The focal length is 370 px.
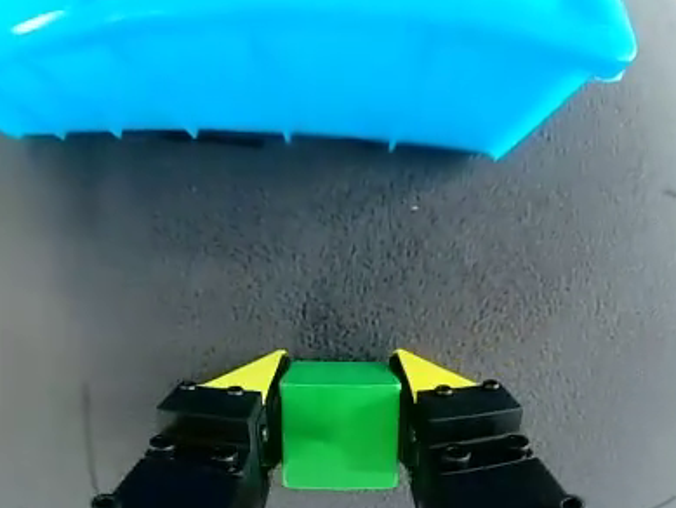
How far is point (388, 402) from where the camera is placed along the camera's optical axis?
0.280 feet

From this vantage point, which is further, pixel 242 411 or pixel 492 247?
pixel 492 247

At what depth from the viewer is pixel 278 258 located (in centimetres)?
11.6

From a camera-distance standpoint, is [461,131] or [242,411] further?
[461,131]

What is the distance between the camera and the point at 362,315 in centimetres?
11.3

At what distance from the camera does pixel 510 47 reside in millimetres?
58

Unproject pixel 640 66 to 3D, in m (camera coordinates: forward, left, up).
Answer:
(0.122, -0.155, 0.093)

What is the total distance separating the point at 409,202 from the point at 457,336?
0.046 m

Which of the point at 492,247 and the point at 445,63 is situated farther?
the point at 492,247

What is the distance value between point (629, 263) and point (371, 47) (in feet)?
0.418

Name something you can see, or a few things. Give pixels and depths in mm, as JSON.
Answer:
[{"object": "green cube", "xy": [339, 425], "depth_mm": 84}, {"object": "blue plastic box", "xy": [287, 47], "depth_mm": 69}]

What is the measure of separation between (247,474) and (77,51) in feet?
0.334

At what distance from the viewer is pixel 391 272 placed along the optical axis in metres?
0.115

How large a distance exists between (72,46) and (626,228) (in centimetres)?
19.0

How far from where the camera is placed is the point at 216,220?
0.118 m

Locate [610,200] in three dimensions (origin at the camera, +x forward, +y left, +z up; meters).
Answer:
(0.115, -0.108, 0.019)

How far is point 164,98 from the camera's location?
0.303ft

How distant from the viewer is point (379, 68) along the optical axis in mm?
74
